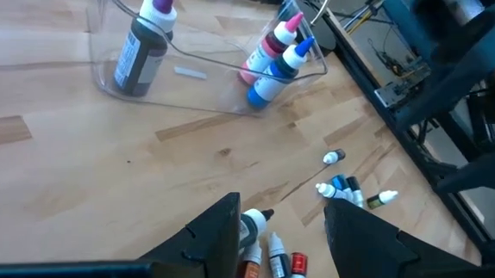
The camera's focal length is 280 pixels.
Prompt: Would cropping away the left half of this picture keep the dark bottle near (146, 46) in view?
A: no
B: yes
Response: A

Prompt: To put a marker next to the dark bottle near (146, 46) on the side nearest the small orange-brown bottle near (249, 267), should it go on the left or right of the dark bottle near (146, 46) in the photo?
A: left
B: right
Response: B

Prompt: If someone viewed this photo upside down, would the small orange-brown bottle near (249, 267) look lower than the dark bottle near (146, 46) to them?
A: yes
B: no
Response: B

